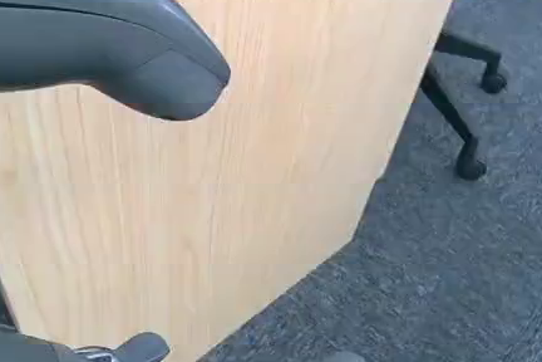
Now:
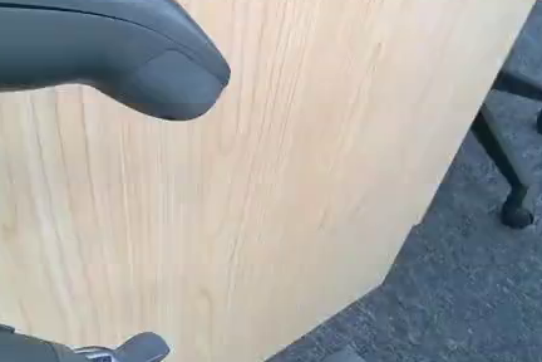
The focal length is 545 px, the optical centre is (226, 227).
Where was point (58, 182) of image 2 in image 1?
[53, 128]
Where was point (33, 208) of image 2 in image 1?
[31, 154]
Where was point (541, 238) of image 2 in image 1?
[494, 187]
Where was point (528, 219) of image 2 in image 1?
[481, 170]
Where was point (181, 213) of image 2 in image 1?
[165, 161]
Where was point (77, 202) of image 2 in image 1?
[70, 149]
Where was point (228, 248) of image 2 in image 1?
[209, 199]
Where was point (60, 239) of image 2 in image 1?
[57, 187]
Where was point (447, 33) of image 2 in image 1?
out of view
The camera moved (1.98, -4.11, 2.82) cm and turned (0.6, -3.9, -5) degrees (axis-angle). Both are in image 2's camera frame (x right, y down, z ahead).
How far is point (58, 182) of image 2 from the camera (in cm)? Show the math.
Same point in image 1: (53, 128)
Lens distortion: small
Without the rotation = (53, 128) rotated by (-0.6, 3.9, 5) degrees = (102, 123)
Parallax in y = 123 − 182 = -59 px
Pixels from centre = 123 − 227 = -104 px
Depth = (focal length × move down − pixels from centre × move ahead) / parallax = (545 × (-4.11) − (-104) × 2.82) / (-59) = (-2239.95 − (-293.28)) / (-59) = -1946.67 / (-59) = 33.0 cm
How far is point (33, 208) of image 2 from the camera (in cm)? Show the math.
Same point in image 1: (31, 154)
Lens distortion: small
Without the rotation = (31, 154) rotated by (-0.6, 3.9, 5) degrees = (79, 147)
Parallax in y = 147 − 208 = -61 px
Pixels from centre = 147 − 227 = -80 px
Depth = (focal length × move down − pixels from centre × move ahead) / parallax = (545 × (-4.11) − (-80) × 2.82) / (-61) = (-2239.95 − (-225.6)) / (-61) = -2014.35 / (-61) = 33.0 cm
